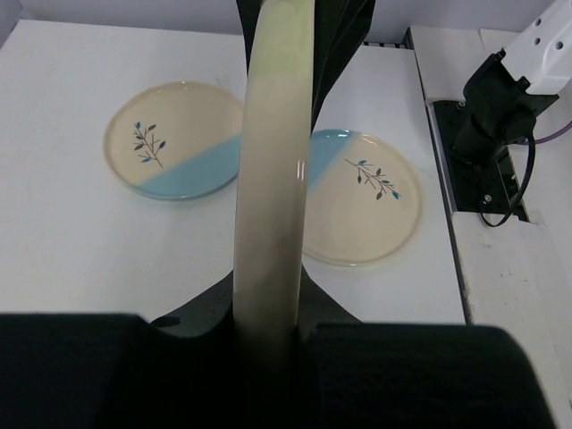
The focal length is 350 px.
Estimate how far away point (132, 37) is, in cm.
59.3
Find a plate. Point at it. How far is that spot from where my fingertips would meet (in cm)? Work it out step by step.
Where the fingertips would meet: pixel (270, 258), depth ≈ 14.9 cm
Plate: pixel (273, 179), depth ≈ 7.6 cm
Forward = object depth - fingertip depth = 7.6 - 14.9 = -7.3 cm
Right of the fingertips ≈ 0.3 cm
Down from the fingertips ≈ -2.6 cm
Distance = √(forward² + right² + down²) = √((-7.3)² + 0.3² + (-2.6)²) = 7.8 cm
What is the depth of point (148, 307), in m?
0.386
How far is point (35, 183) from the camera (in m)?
0.450
